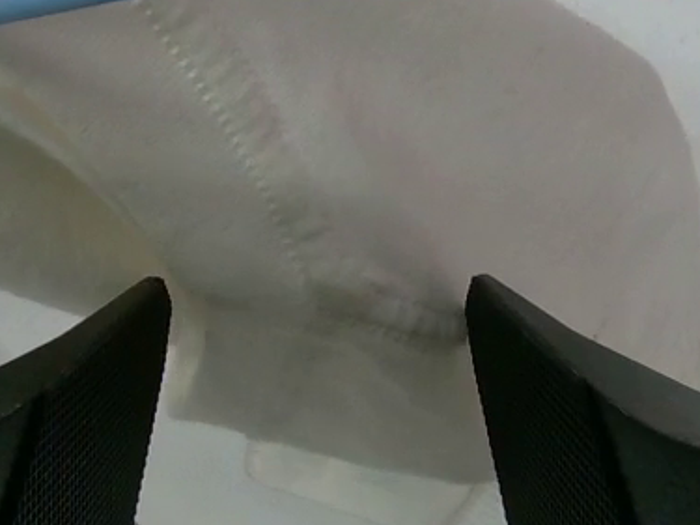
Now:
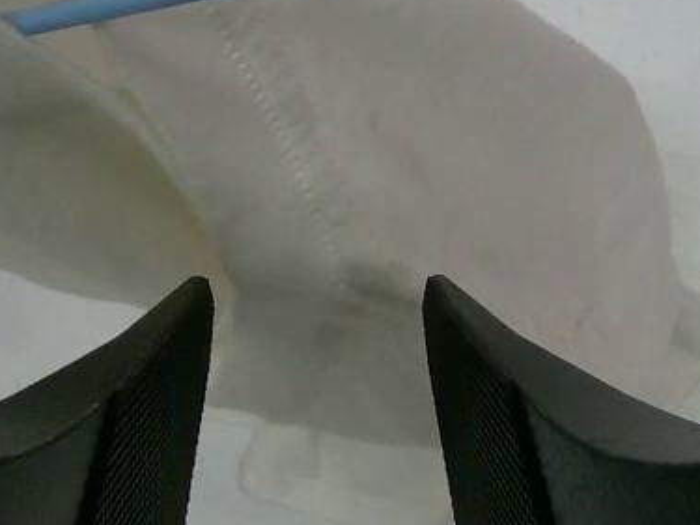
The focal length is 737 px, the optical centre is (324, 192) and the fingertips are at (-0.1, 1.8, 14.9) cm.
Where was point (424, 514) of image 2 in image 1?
[430, 512]
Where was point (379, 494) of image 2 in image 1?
[386, 488]
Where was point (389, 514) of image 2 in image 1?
[395, 509]
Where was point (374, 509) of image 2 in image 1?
[380, 502]
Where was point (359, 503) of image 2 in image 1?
[366, 496]
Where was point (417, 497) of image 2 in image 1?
[422, 495]
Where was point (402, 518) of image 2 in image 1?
[408, 514]
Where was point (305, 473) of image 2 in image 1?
[312, 462]
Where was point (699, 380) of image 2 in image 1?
out of view
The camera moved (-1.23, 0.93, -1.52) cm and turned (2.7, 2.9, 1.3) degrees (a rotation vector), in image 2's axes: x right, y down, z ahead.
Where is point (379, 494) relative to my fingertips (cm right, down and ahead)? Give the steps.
Same point in image 1: (386, 488)
Lens distortion: small
Corrected for the turn = (386, 488) rotated by (-2.7, -2.9, -1.3) degrees = (357, 527)
Parallax in y = 527 − 494 = 33 px
Pixels from centre = 527 − 192 = 335 px
Depth = (focal length × move down − pixels from centre × move ahead) / parallax = (737 × 0.93 − 335 × (-1.52)) / 33 = (685.41 − (-509.2)) / 33 = 1194.61 / 33 = 36.2 cm
Right of the camera = (x − centre x) × depth / focal length = (379 − 324) × 36.2 / 737 = 2.7 cm
Down from the camera = (y − centre y) × depth / focal length = (494 − 192) × 36.2 / 737 = 14.8 cm
Offset = (right, down, depth) − fingertips = (2.7, 14.8, 36.2) − (-0.1, 1.8, 14.9) = (2.8, 13.0, 21.3) cm
Would the fingertips close on that exact spot? no
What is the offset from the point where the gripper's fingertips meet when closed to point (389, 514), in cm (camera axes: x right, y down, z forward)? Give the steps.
Same point in image 1: (395, 509)
Lens distortion: small
Corrected for the turn = (395, 509) rotated by (-2.7, -2.9, -1.3) degrees = (366, 548)
Parallax in y = 548 − 514 = 34 px
Pixels from centre = 548 − 192 = 356 px
Depth = (focal length × move down − pixels from centre × move ahead) / parallax = (737 × 0.93 − 356 × (-1.52)) / 34 = (685.41 − (-541.12)) / 34 = 1226.53 / 34 = 36.1 cm
Right of the camera = (x − centre x) × depth / focal length = (389 − 324) × 36.1 / 737 = 3.2 cm
Down from the camera = (y − centre y) × depth / focal length = (514 − 192) × 36.1 / 737 = 15.8 cm
Offset = (right, down, depth) − fingertips = (3.2, 15.8, 36.1) − (-0.1, 1.8, 14.9) = (3.3, 14.0, 21.2) cm
Would the fingertips close on that exact spot? no
